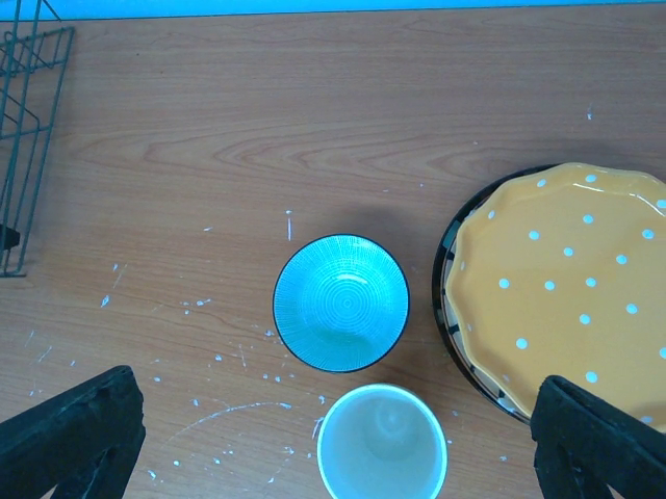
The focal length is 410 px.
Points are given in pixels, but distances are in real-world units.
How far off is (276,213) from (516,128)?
25.6 cm

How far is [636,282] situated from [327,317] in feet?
0.789

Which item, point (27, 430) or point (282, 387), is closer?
point (27, 430)

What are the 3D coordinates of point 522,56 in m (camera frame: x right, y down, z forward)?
(0.198, -0.199, 0.420)

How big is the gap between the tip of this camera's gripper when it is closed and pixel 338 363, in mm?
236

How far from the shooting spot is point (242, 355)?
393 millimetres

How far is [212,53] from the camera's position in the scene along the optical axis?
50.6cm

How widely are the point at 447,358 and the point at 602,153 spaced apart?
24.0cm

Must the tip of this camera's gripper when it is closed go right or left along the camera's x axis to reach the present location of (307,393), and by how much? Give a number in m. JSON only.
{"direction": "left", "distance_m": 0.024}

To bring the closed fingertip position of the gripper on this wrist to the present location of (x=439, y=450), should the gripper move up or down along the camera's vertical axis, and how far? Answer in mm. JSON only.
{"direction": "down", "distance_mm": 96}

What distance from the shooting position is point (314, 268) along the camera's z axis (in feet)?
1.198

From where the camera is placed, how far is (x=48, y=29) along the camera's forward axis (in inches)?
22.88

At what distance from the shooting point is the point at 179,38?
1.721 feet

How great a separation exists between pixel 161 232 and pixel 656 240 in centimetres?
45.3

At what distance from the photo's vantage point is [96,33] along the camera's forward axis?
559 millimetres

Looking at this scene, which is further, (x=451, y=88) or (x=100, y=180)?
(x=100, y=180)

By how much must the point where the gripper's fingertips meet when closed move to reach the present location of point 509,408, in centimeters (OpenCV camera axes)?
(12.3, 8.0, 18.9)

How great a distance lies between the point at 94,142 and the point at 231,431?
38.7cm

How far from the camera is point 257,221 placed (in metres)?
0.429

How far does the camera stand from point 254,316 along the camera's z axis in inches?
15.78

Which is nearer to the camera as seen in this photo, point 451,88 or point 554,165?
point 554,165

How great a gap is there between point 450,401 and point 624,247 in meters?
0.182

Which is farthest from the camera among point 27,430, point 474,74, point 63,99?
point 63,99

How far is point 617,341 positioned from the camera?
0.281 metres

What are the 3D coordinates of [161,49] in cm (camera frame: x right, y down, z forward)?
(-22.3, -25.9, 52.6)

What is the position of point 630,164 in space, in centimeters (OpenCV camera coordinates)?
(27.3, -7.6, 36.9)

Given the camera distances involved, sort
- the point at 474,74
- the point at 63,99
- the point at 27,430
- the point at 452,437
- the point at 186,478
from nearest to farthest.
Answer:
the point at 27,430 → the point at 452,437 → the point at 186,478 → the point at 474,74 → the point at 63,99
